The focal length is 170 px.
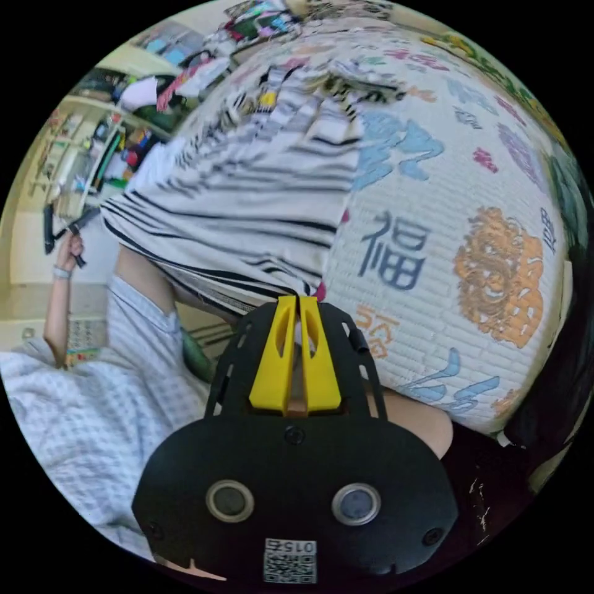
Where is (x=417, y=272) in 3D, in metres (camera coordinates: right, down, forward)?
(0.151, -0.036, 0.187)

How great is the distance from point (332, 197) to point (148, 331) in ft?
1.422

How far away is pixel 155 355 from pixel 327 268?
360 mm

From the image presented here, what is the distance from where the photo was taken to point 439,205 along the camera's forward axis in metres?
0.167

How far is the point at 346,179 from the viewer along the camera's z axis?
0.701 feet

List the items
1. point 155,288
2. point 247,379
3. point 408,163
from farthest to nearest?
1. point 155,288
2. point 408,163
3. point 247,379

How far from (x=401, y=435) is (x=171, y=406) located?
334mm

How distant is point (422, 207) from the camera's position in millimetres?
177

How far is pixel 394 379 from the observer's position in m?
0.204

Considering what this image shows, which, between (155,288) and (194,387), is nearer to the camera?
(194,387)

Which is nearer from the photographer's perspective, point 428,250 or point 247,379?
point 247,379

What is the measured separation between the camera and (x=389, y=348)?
0.202 metres

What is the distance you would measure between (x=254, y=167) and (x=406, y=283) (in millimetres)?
330

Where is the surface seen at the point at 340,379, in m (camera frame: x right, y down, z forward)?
(0.017, 0.032, 0.066)

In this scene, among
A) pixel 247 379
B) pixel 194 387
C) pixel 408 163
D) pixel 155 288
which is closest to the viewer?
pixel 247 379

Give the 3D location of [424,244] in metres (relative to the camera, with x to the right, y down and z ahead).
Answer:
(0.162, -0.073, 0.182)

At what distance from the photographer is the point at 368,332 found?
213mm

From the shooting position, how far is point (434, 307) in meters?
0.178

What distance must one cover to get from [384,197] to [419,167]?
0.082m

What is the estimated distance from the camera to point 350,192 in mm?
214

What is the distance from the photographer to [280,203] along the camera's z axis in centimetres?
25.3

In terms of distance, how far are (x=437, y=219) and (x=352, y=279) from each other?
0.146 metres
